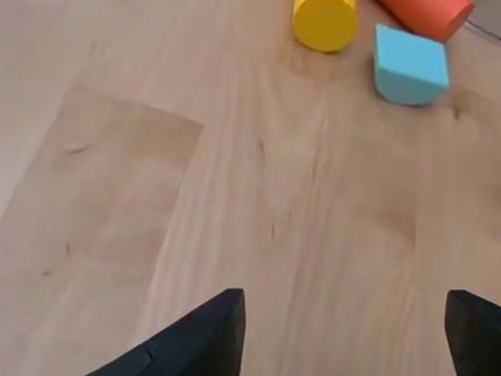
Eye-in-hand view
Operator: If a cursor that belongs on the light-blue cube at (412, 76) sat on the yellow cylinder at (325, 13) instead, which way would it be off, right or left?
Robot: left
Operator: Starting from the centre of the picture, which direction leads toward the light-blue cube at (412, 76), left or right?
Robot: right
